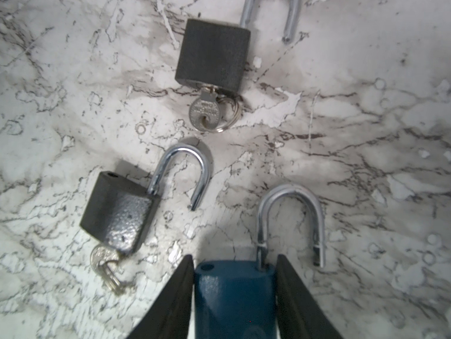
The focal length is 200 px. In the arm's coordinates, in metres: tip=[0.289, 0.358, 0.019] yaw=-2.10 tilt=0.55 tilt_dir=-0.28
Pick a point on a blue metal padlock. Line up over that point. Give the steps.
Blue metal padlock: pixel (234, 298)
Where the gripper would land: (233, 267)
Gap right in the image ≈ 0.002 m
Gap up in the image ≈ -0.006 m
Image right, in the arm's axes = (cos(yaw), sin(yaw)) = (cos(-2.10), sin(-2.10)) = (-0.505, -0.863)
Image up, in the arm's axes = (-sin(yaw), cos(yaw)) = (0.863, -0.505)
Move = gap right × image right + gap up × image up = 0.002 × (-0.505, -0.863) + (-0.006) × (0.863, -0.505) = (-0.006, 0.001) m
Target = tip + move = (0.289, 0.358) + (-0.006, 0.001) = (0.283, 0.359) m
Distance to move = √((-0.006)² + 0.001²) = 0.006 m
Already lined up (within 0.02 m)? 0.006 < 0.02, so yes
